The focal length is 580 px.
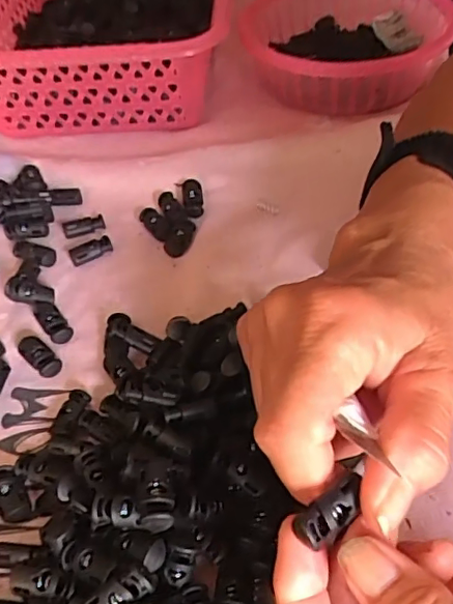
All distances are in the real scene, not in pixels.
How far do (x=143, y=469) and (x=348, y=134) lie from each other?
0.30 metres

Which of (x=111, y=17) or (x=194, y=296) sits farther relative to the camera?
(x=111, y=17)

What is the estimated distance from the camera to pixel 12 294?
352mm

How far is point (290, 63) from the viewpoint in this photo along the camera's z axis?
1.439ft

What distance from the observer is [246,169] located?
421 millimetres

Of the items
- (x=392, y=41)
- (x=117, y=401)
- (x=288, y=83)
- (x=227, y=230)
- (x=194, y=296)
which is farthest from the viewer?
(x=392, y=41)

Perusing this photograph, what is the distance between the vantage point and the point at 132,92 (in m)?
0.45

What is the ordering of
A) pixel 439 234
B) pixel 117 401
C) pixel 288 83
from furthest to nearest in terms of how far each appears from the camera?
pixel 288 83, pixel 117 401, pixel 439 234

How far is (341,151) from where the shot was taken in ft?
1.38

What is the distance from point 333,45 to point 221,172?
0.674ft

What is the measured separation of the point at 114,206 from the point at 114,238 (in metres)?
0.04

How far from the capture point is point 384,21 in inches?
20.68

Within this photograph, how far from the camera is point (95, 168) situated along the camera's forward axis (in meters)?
0.44

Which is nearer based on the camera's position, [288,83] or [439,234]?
[439,234]

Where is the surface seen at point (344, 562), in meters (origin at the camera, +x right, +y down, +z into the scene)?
(0.036, 0.080, 0.169)

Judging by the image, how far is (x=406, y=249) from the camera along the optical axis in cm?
24.0

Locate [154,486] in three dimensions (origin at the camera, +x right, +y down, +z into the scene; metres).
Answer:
(-0.029, 0.074, 0.227)

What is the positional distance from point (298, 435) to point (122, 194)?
28.4 cm

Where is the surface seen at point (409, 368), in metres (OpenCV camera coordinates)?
(0.064, 0.023, 0.197)

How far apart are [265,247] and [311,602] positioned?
0.24m

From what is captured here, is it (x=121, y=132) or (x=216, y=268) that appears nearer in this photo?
(x=216, y=268)

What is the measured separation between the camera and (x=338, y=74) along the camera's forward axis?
0.43m

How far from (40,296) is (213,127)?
0.658ft
